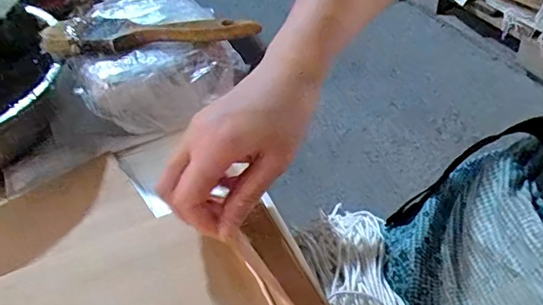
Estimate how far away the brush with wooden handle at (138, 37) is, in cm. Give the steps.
Edge pixels: (41, 44), (261, 24)
Actual size ~ 18.4 cm
Size in pixels = sqrt((261 - 41)**2 + (44 - 24)**2) = 221 px
Focal length ~ 480 px
Distance from the camera = focal length * actual size / size in pixels = 480 * 18.4 / 221 = 40.0 cm
